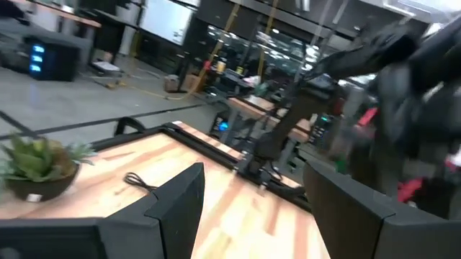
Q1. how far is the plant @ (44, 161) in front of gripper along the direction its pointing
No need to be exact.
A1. 0.23 m in the pointing direction.

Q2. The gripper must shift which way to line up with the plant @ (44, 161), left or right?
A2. Left, judging by the image.

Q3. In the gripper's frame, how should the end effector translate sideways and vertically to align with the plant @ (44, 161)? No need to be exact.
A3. The gripper should go 0.31 m left and 0.11 m down.

